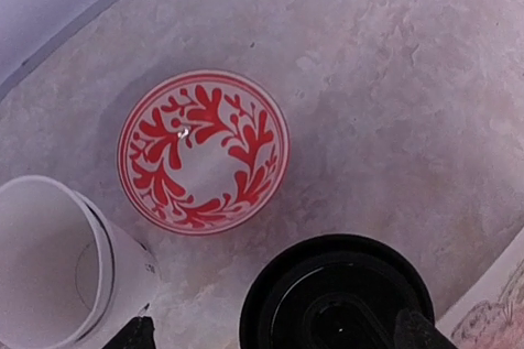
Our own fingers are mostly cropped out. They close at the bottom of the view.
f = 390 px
Distance, please: fingertips to the red-patterned disc. Measure in centimeters. Answer: 21.4
What is the remaining forward travel for the fingers to reach the black lid at (321, 307) in centimeters? Answer: 4.4
The black lid at (321, 307) sits on which side of the fingers, left or right? Answer: right
